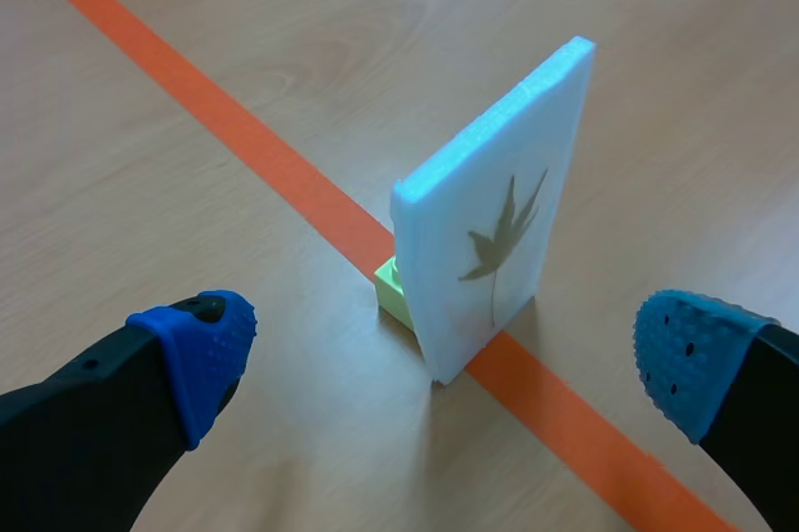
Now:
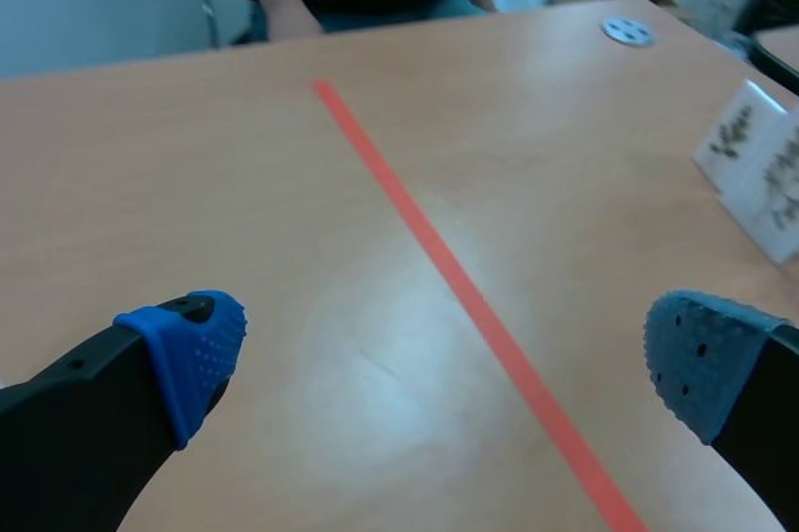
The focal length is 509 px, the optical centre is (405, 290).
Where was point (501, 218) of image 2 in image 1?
[454, 119]
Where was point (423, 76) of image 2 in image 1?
out of view
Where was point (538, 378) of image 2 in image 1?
[654, 477]
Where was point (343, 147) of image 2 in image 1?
[104, 72]
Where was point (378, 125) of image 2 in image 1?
[168, 12]
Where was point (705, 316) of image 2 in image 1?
on the gripper
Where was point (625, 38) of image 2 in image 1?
out of view
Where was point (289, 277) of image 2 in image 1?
hidden
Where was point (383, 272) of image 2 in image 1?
hidden
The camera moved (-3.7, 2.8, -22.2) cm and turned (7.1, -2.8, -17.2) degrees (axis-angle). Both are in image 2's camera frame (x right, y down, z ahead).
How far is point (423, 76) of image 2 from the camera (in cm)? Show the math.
In image 1: out of view, so can't triangulate
Depth ≈ 54.4 cm
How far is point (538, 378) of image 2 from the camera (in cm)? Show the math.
In image 1: (654, 477)
Lens distortion: small
With the camera's turn undone = (654, 477) rotated by (-7.1, 2.8, 17.2) degrees = (620, 634)
Parallax in y = 634 − 378 = 256 px
Pixels from centre = 634 − 290 = 344 px
Depth = (focal length × move down − pixels from centre × move ahead) / parallax = (509 × 2.8 − 344 × (-22.2)) / 256 = (1425.2 − (-7636.8)) / 256 = 9062 / 256 = 35.4 cm
